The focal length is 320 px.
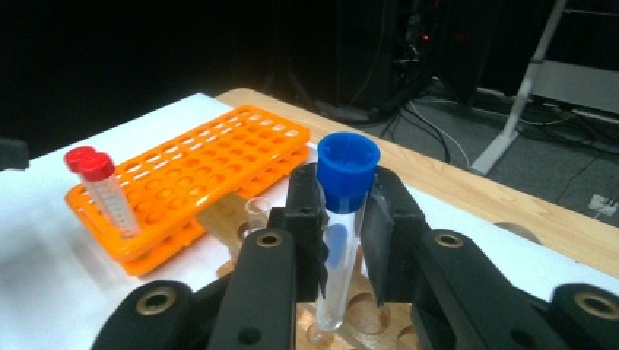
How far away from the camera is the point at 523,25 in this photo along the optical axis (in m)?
1.674

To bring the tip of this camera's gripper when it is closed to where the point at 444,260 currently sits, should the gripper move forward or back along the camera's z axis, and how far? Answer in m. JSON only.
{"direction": "back", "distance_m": 0.051}

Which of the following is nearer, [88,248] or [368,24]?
[88,248]

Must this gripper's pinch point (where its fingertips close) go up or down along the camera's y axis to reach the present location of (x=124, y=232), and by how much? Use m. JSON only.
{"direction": "down", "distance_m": 0.041}

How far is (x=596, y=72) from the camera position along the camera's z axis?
119.9 cm

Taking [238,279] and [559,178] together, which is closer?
[238,279]

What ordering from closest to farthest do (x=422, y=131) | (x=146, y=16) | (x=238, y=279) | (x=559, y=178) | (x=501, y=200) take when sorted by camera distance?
(x=238, y=279)
(x=501, y=200)
(x=146, y=16)
(x=559, y=178)
(x=422, y=131)

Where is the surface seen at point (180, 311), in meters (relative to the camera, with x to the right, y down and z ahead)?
(-0.021, 0.022, 0.052)

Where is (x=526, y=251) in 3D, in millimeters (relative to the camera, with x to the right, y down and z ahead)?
(202, 72, 293)

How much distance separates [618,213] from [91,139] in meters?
1.615

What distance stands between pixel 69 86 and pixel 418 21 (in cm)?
166.6

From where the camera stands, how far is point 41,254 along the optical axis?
0.313 meters

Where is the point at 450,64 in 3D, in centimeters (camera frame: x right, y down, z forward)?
(77.7, -60.3, 173.6)

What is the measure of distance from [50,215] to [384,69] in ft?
4.702

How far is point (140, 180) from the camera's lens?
0.321m

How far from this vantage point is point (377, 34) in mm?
1394

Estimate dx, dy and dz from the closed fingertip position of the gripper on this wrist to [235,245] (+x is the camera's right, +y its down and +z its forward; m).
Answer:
(-0.056, 0.039, 0.092)

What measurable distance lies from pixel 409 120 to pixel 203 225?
167.3cm

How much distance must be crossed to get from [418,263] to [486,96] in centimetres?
219.8

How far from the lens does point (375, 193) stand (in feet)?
0.258

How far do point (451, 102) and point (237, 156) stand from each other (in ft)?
6.006

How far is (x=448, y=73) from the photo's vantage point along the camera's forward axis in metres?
1.749

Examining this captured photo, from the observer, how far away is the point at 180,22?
3.867ft

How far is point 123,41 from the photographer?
100.3cm

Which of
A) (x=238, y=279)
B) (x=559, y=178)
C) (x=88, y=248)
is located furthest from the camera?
(x=559, y=178)

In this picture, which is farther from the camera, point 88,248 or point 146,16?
point 146,16

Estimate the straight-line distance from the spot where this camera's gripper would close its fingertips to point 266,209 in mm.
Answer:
93
